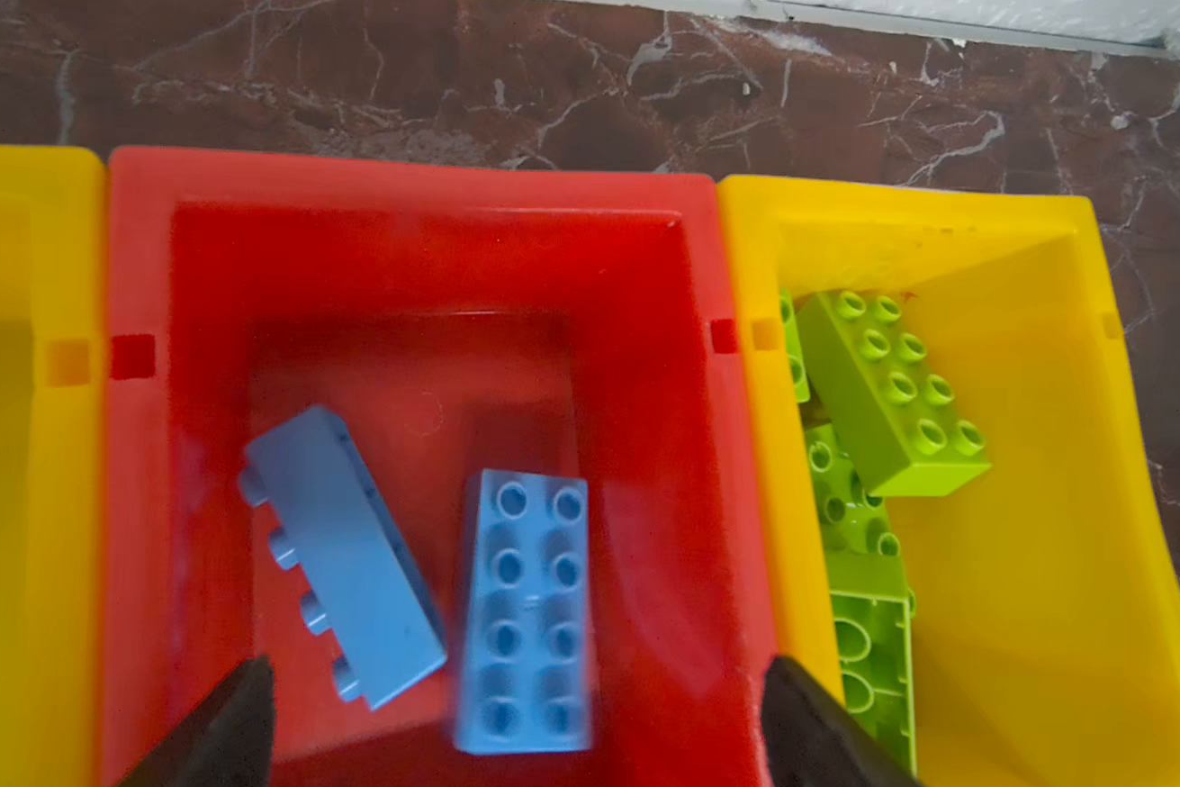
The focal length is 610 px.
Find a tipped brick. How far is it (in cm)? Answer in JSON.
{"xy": [346, 553], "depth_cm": 14.3}
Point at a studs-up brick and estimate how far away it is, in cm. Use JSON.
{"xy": [527, 606], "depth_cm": 15.2}
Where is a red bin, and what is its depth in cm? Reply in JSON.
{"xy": [403, 186], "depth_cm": 11.6}
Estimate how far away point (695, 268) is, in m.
0.131
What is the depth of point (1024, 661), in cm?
18.1
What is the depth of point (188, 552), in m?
0.105
